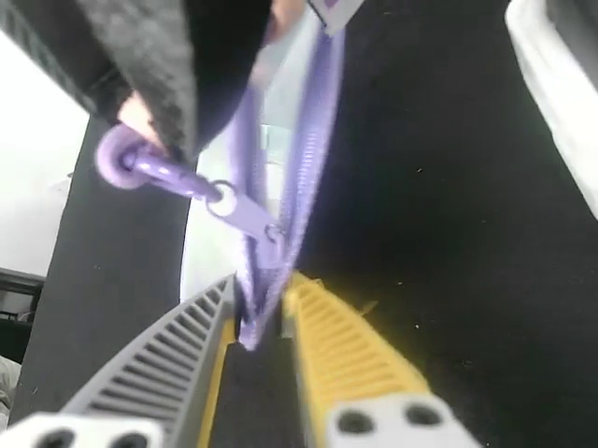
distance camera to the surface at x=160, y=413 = 8.0 cm.
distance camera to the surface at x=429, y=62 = 21.5 cm.
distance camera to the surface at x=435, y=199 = 19.8 cm.
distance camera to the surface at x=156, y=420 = 7.8 cm.
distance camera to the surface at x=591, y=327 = 15.4 cm.
